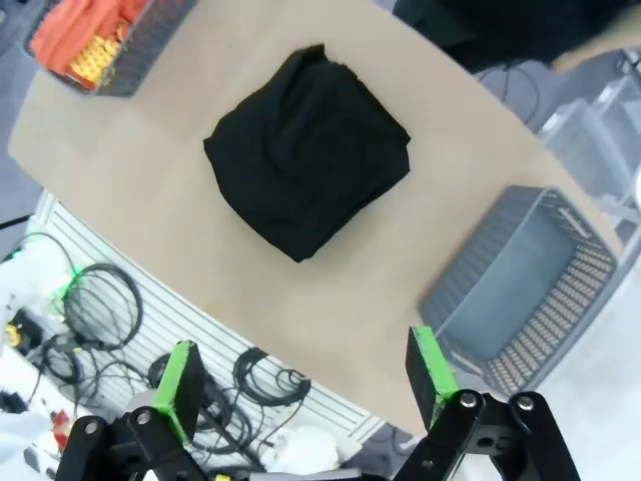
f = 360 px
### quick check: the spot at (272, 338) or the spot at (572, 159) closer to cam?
Pretty sure it's the spot at (272, 338).

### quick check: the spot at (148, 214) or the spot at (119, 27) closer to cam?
Pretty sure it's the spot at (119, 27).

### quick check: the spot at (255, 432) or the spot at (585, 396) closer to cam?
Pretty sure it's the spot at (255, 432).

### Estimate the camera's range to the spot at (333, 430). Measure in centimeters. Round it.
Roughly 87 centimetres from the viewpoint.

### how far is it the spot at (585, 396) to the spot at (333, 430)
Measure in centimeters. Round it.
Just about 130 centimetres.

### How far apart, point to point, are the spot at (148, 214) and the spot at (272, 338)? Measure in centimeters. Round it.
Roughly 31 centimetres.

